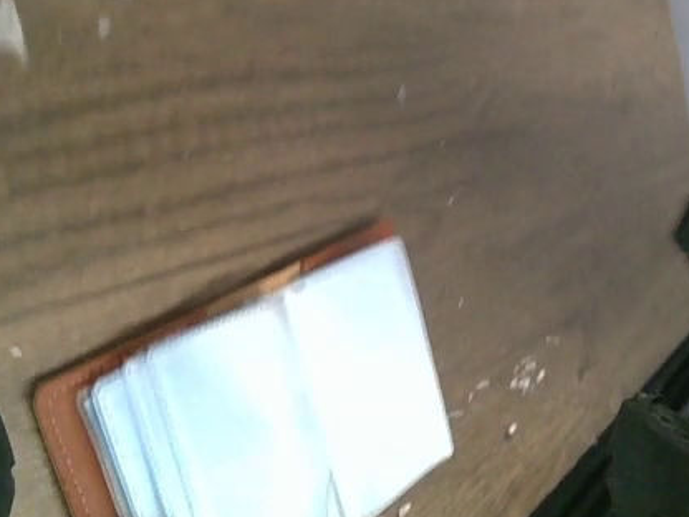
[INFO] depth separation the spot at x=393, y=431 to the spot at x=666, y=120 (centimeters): 31.2
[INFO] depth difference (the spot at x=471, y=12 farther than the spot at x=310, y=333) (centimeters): 11.3
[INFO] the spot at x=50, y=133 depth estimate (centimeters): 17.7
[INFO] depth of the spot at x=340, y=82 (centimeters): 26.7
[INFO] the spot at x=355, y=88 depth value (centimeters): 27.4
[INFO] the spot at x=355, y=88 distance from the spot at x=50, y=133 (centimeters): 13.6
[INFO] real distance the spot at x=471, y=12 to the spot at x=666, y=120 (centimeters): 30.7
